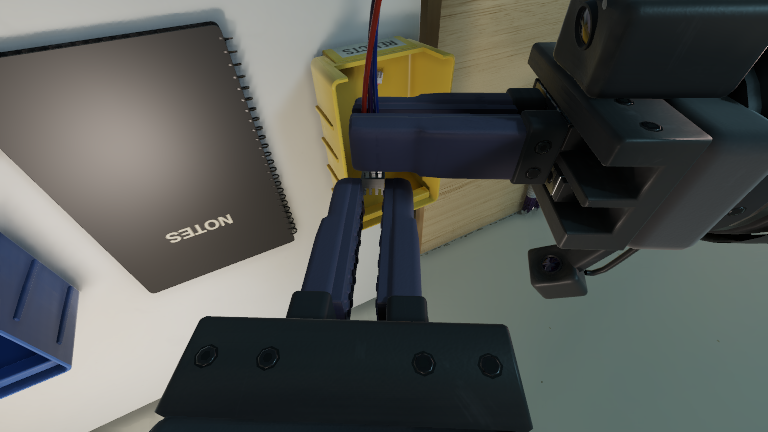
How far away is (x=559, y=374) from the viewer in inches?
17.90

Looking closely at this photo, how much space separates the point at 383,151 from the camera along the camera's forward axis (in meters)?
0.10

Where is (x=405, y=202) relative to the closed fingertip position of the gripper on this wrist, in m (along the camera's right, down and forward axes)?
(0.012, 0.004, -0.018)

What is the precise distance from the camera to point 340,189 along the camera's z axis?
11.8cm

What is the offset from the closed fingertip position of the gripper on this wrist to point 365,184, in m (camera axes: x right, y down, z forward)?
(-0.003, -0.003, -0.007)

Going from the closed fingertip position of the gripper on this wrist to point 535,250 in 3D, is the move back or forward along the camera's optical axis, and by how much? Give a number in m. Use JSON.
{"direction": "forward", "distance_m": 0.052}

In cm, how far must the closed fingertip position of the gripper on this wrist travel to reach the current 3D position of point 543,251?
11.1

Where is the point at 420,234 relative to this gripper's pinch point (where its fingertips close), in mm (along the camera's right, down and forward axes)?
(71, 43, 447)

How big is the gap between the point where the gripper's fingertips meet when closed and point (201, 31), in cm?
16.7

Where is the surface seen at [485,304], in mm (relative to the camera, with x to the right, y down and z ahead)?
(172, 150, 536)

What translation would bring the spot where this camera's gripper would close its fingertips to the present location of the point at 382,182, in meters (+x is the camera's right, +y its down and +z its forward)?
(0.003, -0.004, -0.008)

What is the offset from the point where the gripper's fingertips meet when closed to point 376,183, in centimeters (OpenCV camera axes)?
(0.1, -0.3, -0.8)

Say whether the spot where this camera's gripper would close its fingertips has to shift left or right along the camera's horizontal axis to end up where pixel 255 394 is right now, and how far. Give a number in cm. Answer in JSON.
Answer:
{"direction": "left", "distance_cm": 2.0}

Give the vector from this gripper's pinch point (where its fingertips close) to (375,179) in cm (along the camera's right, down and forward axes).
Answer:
(0.1, -0.5, -0.9)

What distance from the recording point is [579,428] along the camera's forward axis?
408 mm

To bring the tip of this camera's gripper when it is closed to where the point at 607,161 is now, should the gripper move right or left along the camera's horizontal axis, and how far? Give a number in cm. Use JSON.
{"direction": "right", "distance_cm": 5.6}

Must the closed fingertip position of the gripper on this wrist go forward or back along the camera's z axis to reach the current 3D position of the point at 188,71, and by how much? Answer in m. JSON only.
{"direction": "forward", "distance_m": 0.077}
